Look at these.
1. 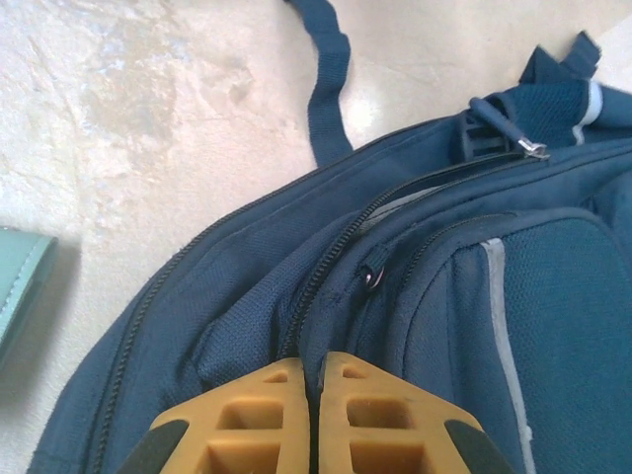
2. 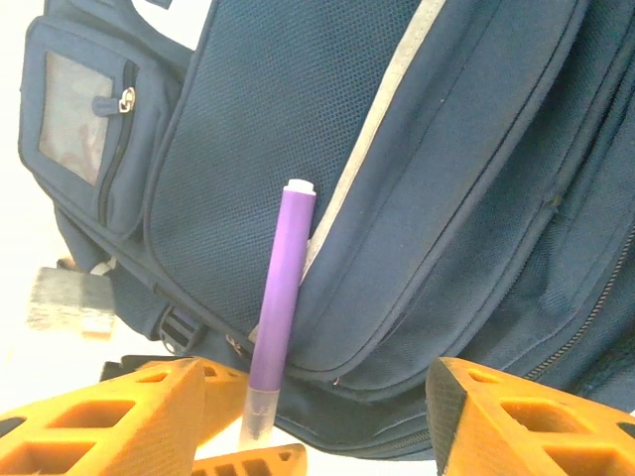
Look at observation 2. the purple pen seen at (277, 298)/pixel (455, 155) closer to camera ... pixel (455, 155)
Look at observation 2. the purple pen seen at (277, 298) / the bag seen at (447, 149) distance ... 10 cm
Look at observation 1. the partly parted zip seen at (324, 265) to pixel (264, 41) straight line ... 17 cm
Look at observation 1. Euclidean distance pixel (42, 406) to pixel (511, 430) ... 17 cm
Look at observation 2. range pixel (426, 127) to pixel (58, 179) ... 28 cm
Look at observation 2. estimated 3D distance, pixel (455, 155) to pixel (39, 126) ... 32 cm
